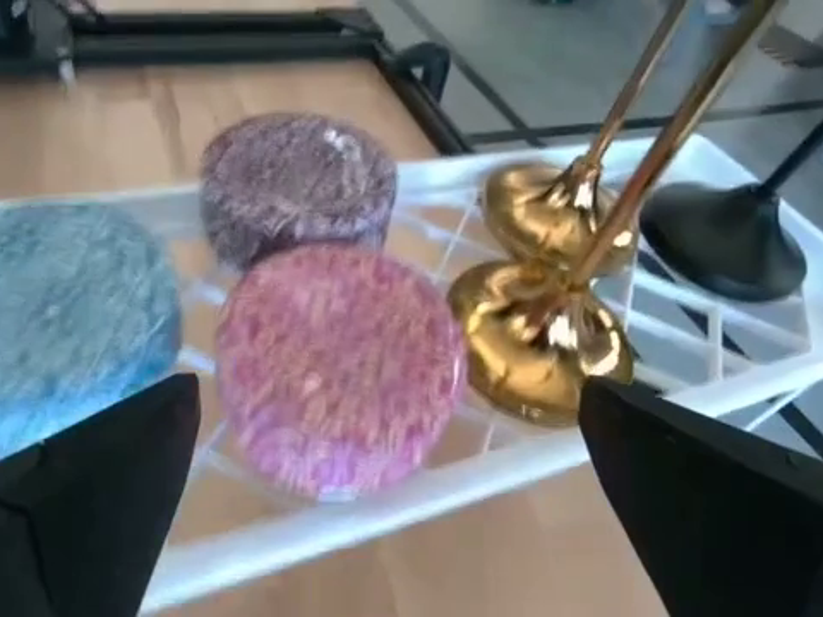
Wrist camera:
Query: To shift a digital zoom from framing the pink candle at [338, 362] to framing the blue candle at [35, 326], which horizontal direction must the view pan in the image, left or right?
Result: left
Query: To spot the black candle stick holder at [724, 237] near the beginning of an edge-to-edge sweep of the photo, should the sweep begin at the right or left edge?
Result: right
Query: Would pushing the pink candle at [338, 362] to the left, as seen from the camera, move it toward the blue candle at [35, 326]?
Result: yes
